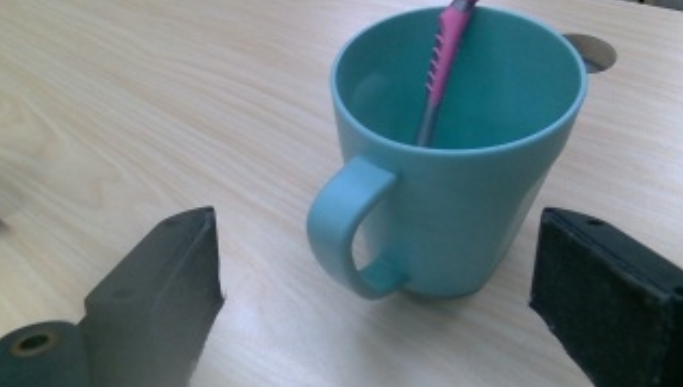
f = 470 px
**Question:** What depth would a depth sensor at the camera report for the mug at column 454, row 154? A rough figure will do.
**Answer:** 14 cm

